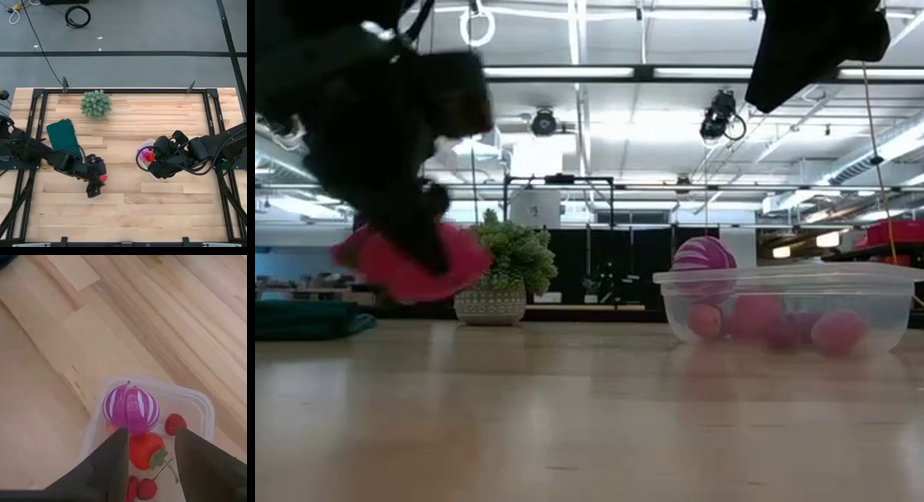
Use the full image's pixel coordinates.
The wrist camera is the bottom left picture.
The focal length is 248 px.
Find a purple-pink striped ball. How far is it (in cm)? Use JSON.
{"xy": [130, 407], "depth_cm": 22.5}
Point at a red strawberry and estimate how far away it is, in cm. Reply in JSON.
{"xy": [145, 448], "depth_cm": 25.8}
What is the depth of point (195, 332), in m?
0.350
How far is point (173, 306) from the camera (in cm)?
36.1
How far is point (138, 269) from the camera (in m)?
0.378
